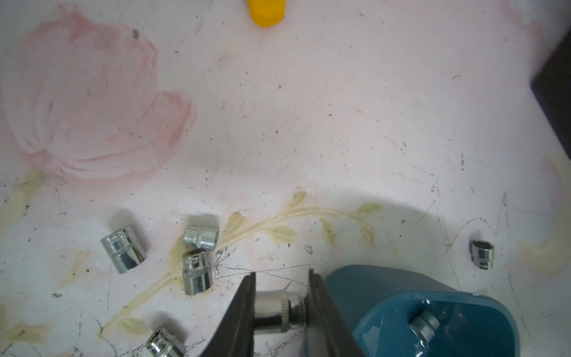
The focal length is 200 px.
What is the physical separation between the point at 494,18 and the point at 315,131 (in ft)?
0.826

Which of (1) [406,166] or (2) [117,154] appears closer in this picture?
(2) [117,154]

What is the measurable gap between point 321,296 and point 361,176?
137 mm

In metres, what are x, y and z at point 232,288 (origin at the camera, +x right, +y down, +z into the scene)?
(-0.041, 0.090, 0.167)

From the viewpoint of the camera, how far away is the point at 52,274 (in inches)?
5.40

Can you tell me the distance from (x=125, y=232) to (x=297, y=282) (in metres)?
0.139

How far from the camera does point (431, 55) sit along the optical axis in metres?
0.207

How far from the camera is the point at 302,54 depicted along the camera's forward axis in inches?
6.84

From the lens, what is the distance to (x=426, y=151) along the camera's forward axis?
0.691 ft

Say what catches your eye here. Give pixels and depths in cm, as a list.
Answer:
- socket [275, 310]: 7.7 cm
- loose sockets [198, 271]: 14.3 cm

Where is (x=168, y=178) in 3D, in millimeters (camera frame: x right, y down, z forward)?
(-86, 4, 152)

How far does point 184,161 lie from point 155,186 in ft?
0.089

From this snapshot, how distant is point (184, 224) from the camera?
15.6 cm

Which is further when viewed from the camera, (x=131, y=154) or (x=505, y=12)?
(x=505, y=12)

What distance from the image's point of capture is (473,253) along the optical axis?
227 millimetres

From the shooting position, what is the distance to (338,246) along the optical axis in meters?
0.190

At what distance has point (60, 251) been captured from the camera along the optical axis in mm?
138

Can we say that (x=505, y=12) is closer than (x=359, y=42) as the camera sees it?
No
